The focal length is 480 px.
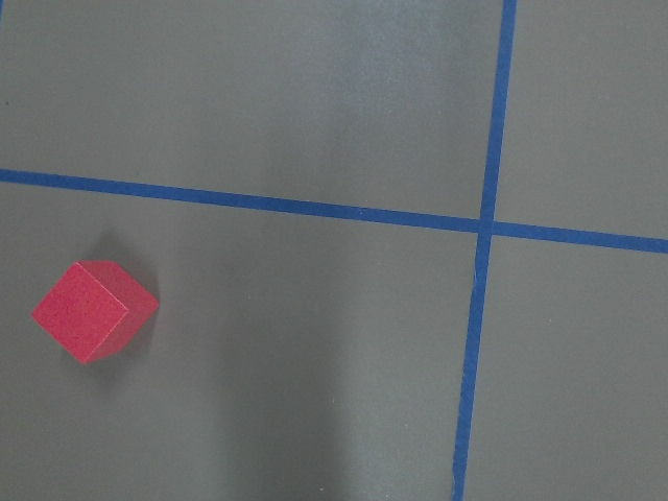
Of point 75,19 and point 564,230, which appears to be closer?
point 564,230

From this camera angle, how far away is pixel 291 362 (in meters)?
0.37

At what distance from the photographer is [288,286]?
0.37 meters

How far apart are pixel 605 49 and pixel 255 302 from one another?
323mm

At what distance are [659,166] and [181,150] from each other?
0.36m

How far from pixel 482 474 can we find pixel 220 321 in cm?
22.7

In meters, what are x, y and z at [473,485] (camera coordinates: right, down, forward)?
(0.103, 0.176, 0.357)

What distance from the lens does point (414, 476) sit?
35.9 cm

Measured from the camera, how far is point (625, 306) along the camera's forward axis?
0.35 meters

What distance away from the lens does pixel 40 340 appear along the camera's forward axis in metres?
0.38

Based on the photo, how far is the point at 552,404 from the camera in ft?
1.16

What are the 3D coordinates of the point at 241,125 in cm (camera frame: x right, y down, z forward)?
(-7.1, -9.5, 37.0)

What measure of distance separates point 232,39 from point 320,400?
11.22 inches

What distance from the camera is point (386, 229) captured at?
0.36m

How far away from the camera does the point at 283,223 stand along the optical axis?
0.37 meters

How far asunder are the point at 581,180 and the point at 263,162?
238mm

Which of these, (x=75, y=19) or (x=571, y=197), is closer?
(x=571, y=197)

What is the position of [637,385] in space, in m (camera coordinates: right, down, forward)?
(0.222, 0.100, 0.352)

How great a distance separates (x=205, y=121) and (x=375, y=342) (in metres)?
0.21

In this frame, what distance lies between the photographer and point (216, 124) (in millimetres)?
371
